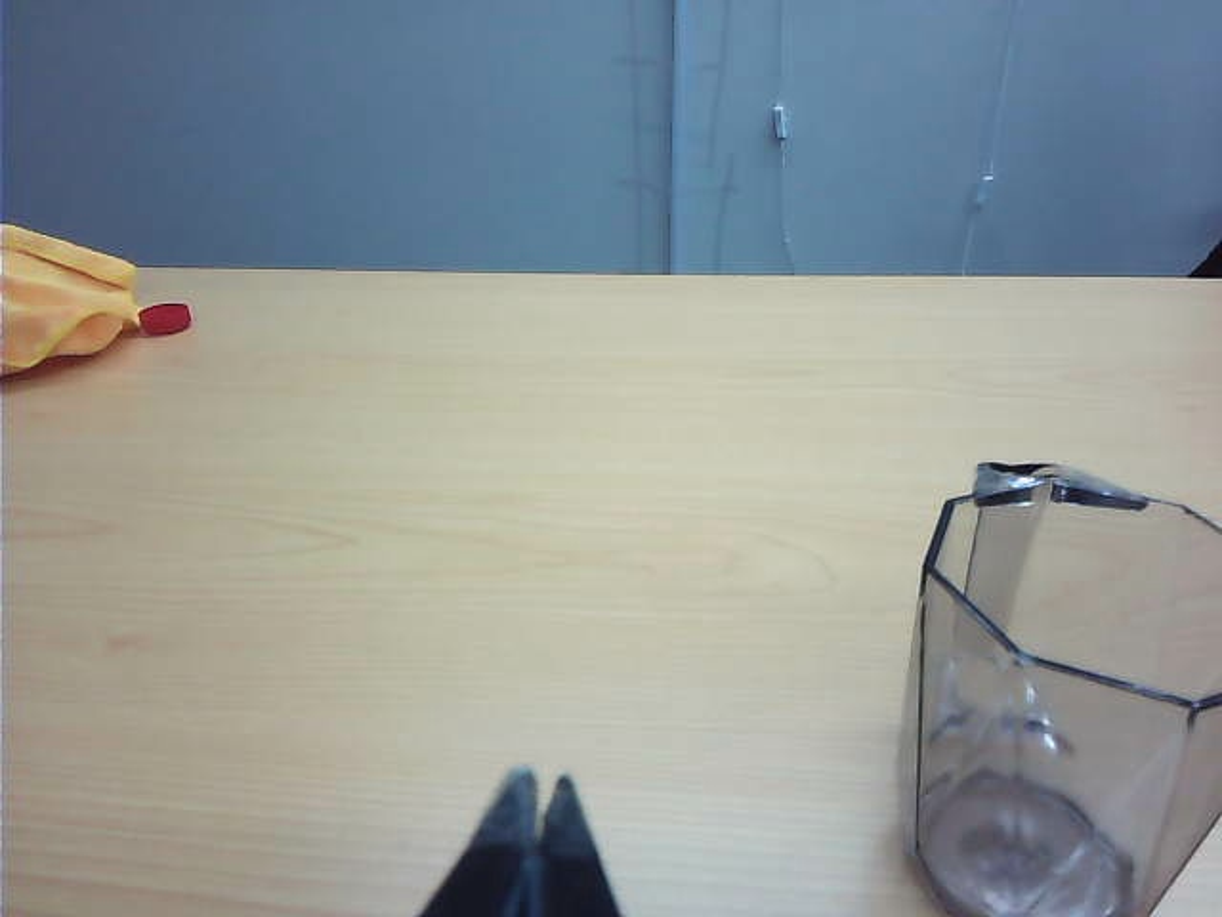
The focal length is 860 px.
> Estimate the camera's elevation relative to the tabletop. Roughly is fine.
23 cm
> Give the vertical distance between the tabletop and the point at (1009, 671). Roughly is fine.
9 cm
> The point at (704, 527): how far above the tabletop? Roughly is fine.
0 cm
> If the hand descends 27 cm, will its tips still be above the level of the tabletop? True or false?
false
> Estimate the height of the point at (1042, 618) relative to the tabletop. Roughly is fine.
6 cm
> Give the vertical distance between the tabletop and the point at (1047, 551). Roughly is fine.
8 cm
